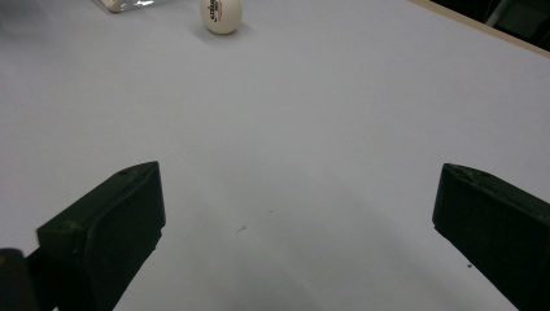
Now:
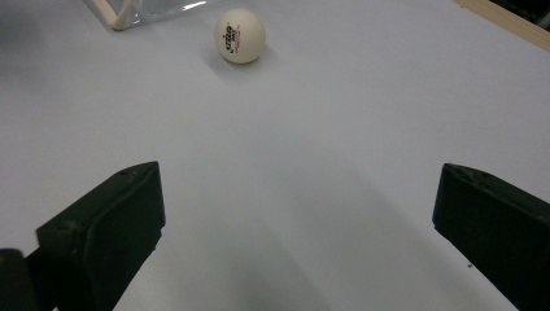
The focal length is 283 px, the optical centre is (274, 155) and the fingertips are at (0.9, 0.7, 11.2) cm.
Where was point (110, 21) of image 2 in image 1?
[108, 4]
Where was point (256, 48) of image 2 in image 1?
[235, 19]
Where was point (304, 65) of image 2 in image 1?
[275, 35]
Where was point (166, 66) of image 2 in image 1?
[159, 36]
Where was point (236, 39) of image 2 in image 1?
[219, 9]
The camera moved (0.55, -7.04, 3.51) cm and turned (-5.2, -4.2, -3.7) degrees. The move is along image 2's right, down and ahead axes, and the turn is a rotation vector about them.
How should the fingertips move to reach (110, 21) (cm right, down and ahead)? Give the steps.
Same point in image 1: (108, 4)
Lens distortion: small
Without the rotation = (108, 4) rotated by (5.2, 4.2, 3.7) degrees = (137, -34)
Shift in y = -34 − 21 = -55 px
Pixels from centre = -34 − 155 = -189 px
Depth = (focal length × move down − pixels from centre × move ahead) ÷ shift = (283 × (-7.04) − (-189) × 3.51) ÷ (-55) = (-1992.32 − (-663.39)) ÷ (-55) = -1328.93 ÷ (-55) = 24.2 cm
Right of the camera ≈ -14.1 cm
Down from the camera ≈ -11.6 cm
Offset = (right, down, depth) − fingertips = (-14.1, -11.6, 24.2) − (0.9, 0.7, 11.2) = (-15.0, -12.3, 13.0) cm
Would the fingertips close on that exact spot? no
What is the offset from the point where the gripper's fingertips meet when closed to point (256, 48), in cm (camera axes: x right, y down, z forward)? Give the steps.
Same point in image 1: (235, 19)
Lens distortion: small
Without the rotation = (235, 19) rotated by (5.2, 4.2, 3.7) degrees = (265, -15)
Shift in y = -15 − 48 = -63 px
Pixels from centre = -15 − 155 = -170 px
Depth = (focal length × move down − pixels from centre × move ahead) ÷ shift = (283 × (-7.04) − (-170) × 3.51) ÷ (-63) = (-1992.32 − (-596.7)) ÷ (-63) = -1395.62 ÷ (-63) = 22.2 cm
Right of the camera = (x − centre x) × depth ÷ focal length = (256 − 274) × 22.2 ÷ 283 = -1.4 cm
Down from the camera = (y − centre y) × depth ÷ focal length = (48 − 155) × 22.2 ÷ 283 = -8.4 cm
Offset = (right, down, depth) − fingertips = (-1.4, -8.4, 22.2) − (0.9, 0.7, 11.2) = (-2.3, -9.1, 11.0) cm
Would the fingertips close on that exact spot? no
